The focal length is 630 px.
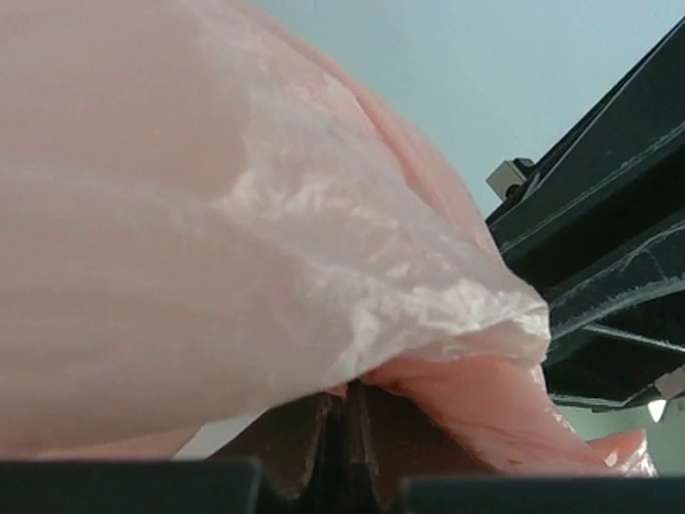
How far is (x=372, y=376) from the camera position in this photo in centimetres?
9.9

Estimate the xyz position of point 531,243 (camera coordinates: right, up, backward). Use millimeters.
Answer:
(38, 3, -127)

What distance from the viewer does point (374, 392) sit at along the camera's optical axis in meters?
0.102

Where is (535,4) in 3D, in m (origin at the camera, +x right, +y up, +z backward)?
(0.180, 0.237, -0.585)

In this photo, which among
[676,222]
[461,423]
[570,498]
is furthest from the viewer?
[676,222]

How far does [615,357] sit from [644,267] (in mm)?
43

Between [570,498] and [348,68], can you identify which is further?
[348,68]

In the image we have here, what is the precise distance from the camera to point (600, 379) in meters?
0.152

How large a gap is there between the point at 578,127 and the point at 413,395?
7.3cm

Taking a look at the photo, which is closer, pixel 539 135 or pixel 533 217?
pixel 533 217

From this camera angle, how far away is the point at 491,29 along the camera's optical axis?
23.74 inches

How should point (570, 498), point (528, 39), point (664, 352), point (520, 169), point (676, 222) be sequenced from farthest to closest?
point (528, 39), point (520, 169), point (664, 352), point (676, 222), point (570, 498)

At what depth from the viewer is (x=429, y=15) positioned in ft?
1.927

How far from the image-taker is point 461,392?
0.094m

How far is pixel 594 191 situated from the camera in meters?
0.125

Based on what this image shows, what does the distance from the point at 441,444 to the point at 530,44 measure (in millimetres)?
607

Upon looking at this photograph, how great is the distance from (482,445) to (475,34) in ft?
1.905

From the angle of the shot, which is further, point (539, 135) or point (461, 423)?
point (539, 135)

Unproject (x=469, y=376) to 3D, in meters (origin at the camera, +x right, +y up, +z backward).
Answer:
(0.019, -0.018, -0.095)

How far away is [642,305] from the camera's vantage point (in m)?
0.142

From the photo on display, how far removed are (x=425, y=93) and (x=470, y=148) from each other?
0.095m

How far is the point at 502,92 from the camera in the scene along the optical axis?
658 mm
